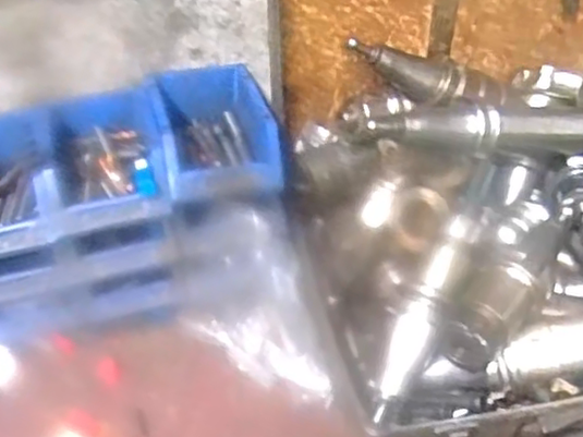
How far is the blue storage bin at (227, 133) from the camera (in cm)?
69.6
